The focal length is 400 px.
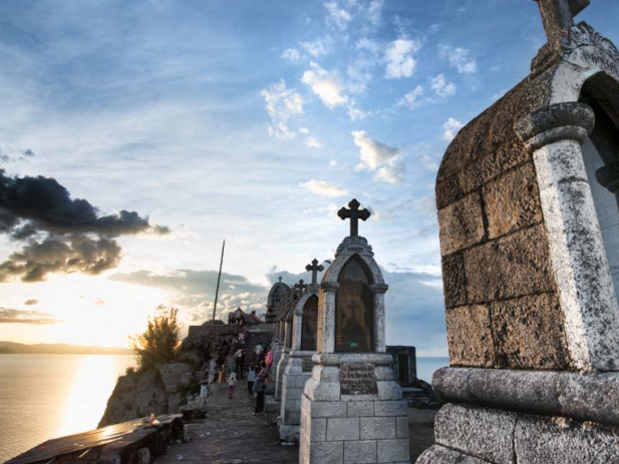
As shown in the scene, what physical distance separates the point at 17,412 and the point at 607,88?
7697 centimetres

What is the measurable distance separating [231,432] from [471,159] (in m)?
11.4

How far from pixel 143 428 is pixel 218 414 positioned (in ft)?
17.5

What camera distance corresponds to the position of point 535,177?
75.0 inches

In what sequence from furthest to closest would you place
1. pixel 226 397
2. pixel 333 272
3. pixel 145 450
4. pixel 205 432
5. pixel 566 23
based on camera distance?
pixel 226 397
pixel 205 432
pixel 145 450
pixel 333 272
pixel 566 23

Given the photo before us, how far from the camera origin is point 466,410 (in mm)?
2205

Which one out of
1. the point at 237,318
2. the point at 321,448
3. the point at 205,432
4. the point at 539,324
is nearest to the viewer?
the point at 539,324

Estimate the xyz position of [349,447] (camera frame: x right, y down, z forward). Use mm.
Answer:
(576, 2834, 5446)

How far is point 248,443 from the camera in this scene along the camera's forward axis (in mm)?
10416

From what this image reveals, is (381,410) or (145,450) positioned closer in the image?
(381,410)

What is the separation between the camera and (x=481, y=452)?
6.63 feet

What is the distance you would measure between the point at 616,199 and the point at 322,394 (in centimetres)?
437

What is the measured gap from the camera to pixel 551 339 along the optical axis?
1.77m

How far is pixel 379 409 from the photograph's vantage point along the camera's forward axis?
5633 mm

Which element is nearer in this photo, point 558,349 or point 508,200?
point 558,349

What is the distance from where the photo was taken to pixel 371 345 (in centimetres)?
640

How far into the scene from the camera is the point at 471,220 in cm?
242

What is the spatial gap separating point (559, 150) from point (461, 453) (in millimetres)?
1672

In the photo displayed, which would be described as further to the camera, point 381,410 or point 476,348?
point 381,410

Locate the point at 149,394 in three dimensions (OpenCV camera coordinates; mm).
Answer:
(-8243, 8514, 22742)

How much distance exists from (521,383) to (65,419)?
71.4 meters

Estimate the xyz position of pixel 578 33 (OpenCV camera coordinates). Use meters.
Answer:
(1.62, -1.19, 2.14)

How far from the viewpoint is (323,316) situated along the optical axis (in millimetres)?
6432
